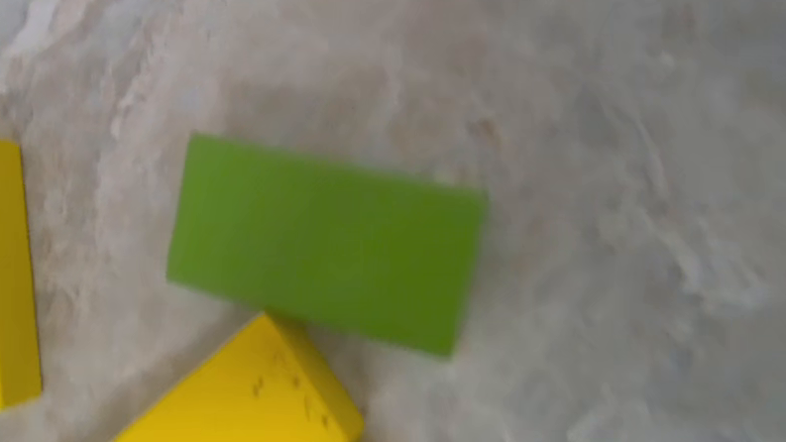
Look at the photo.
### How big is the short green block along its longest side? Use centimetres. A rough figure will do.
6

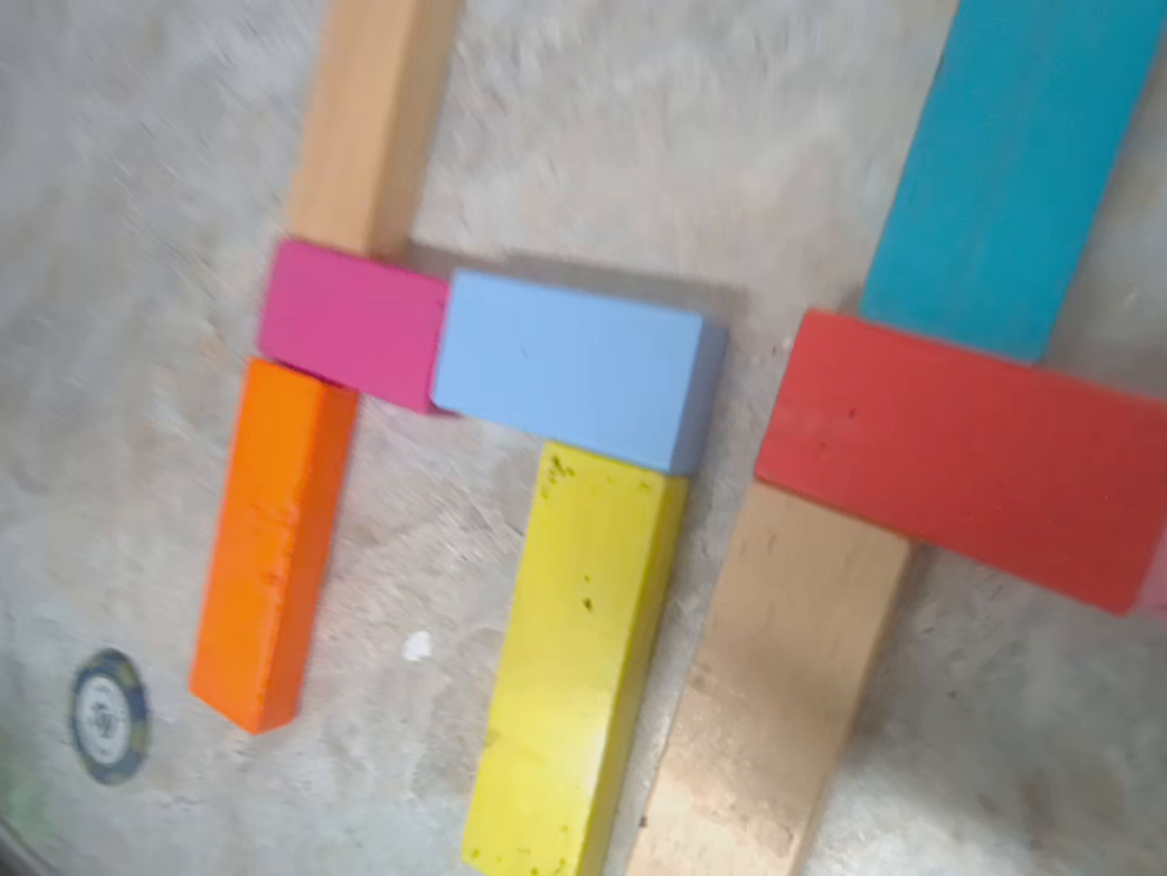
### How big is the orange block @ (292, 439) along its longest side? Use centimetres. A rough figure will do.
9

